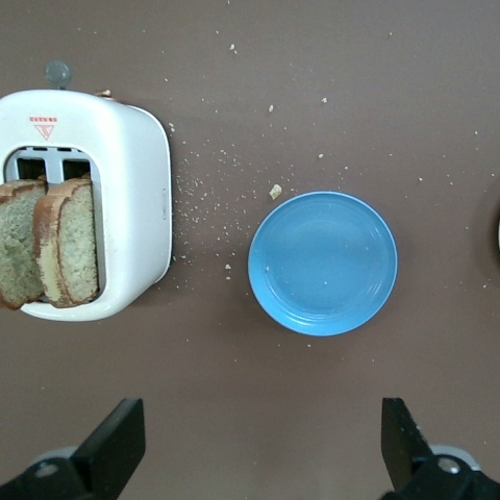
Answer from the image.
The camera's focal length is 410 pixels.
1. As the camera sees it, are both 'the gripper isn't left of the white toaster at pixel <125, 199>' and 'the white toaster at pixel <125, 199> isn't right of the gripper' true? Format: JSON
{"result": "yes"}
2. Which vertical edge of the frame is the closest one to the white toaster at pixel <125, 199>, left or right? Format: JSON
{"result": "left"}
